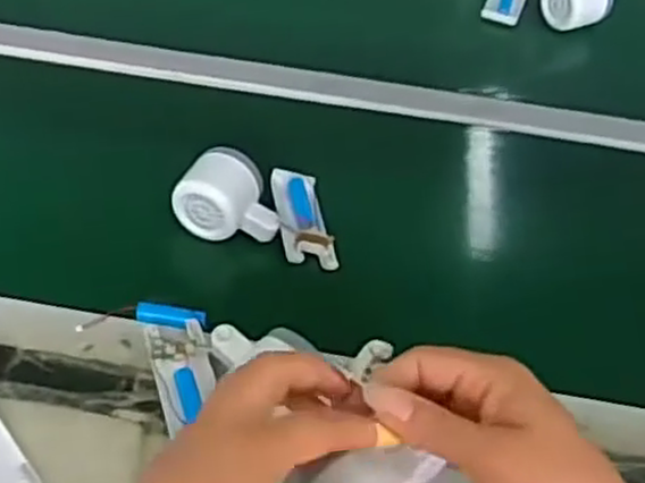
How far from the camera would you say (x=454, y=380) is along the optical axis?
0.393 meters

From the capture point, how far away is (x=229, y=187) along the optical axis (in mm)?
644

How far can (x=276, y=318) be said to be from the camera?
2.378 ft

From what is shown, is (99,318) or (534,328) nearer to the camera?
(99,318)

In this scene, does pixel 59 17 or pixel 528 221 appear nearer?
pixel 59 17

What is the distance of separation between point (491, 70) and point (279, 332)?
53.2 cm

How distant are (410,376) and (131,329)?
256 mm

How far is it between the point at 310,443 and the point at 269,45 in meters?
0.774

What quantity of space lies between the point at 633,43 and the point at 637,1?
82mm

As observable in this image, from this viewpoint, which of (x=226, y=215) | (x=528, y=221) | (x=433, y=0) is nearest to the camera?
(x=226, y=215)

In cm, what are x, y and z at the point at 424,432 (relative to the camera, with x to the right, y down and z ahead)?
(4.5, 8.5, 37.9)

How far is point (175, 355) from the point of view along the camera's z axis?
1.854 feet

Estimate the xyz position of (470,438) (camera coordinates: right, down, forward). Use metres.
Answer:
(0.064, 0.086, 0.375)

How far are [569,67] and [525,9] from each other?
8.2 cm

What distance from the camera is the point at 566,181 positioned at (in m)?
1.232

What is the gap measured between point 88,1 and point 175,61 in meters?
0.330

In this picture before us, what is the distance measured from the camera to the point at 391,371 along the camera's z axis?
405mm

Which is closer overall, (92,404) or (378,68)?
(92,404)

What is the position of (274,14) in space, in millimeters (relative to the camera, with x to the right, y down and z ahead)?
(-60, -281, 1045)

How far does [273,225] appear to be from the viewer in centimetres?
66.3

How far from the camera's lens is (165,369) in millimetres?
556

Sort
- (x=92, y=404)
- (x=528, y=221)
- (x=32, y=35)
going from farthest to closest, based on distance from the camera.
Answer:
(x=528, y=221) > (x=32, y=35) > (x=92, y=404)

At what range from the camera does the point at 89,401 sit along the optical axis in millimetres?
548
